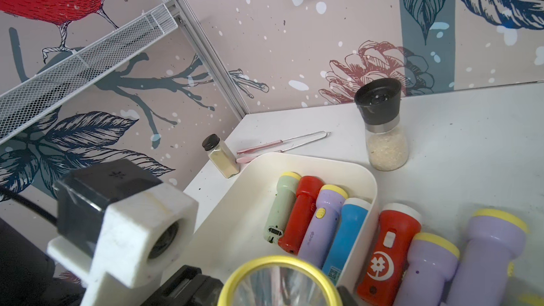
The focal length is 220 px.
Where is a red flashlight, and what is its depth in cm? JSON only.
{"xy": [400, 219], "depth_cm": 27.0}
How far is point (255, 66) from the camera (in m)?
0.683
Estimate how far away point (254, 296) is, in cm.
8.5
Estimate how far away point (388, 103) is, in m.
0.295
